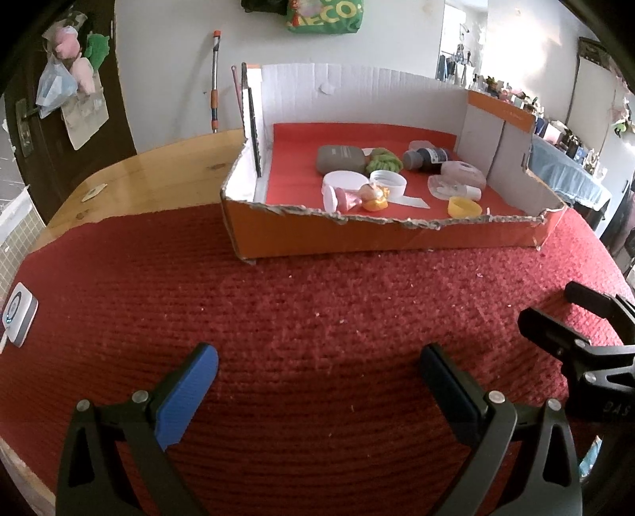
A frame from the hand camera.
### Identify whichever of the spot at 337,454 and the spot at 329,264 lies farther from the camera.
the spot at 329,264

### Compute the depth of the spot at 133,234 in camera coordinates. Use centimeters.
~16.8 centimeters

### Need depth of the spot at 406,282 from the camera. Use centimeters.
~14.0 centimeters

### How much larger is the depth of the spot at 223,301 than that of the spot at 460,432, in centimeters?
~6.8 centimeters

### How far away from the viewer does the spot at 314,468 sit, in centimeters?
~7.7 centimeters

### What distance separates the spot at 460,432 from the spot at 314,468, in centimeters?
~5.9 centimeters

